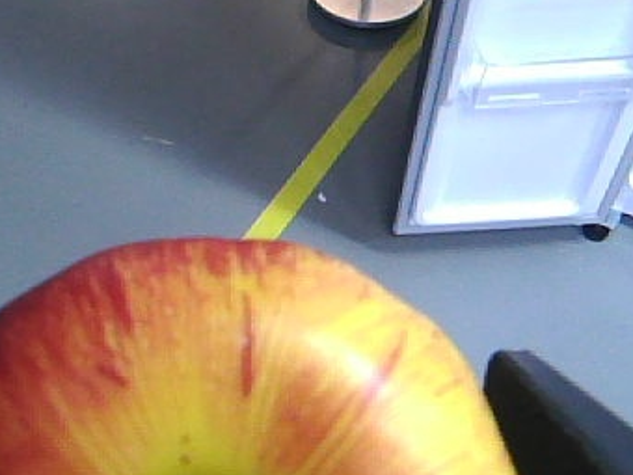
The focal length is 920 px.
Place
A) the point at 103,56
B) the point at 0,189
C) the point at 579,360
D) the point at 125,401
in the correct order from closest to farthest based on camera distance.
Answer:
the point at 125,401 < the point at 579,360 < the point at 0,189 < the point at 103,56

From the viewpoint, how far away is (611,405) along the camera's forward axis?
57.91 inches

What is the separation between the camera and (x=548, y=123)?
147.9 cm

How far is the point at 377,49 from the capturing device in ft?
6.767

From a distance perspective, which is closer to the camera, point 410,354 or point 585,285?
point 410,354

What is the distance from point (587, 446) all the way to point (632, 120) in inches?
58.27

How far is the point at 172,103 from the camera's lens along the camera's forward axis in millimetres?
1904

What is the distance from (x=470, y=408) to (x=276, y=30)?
81.09 inches

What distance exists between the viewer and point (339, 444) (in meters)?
0.090

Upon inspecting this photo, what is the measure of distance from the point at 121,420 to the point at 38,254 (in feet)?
5.241

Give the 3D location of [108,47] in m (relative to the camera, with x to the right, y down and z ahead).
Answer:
(-0.468, -0.430, 2.021)

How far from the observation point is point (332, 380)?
0.091 m

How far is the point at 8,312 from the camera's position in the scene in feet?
0.325

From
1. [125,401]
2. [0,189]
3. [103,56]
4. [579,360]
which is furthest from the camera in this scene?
[103,56]

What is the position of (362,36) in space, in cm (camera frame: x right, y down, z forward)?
(10.3, -45.9, 209.2)

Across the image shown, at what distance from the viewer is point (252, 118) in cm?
188.7

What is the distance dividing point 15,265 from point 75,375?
1.588 metres

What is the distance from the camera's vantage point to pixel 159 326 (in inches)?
3.61

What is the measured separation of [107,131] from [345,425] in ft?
5.950

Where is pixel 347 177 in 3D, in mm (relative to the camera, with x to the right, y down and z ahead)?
(58, -116, 1789)

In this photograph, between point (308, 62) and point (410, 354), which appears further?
point (308, 62)

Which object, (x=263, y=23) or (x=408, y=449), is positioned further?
(x=263, y=23)

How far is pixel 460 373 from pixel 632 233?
1.721 meters
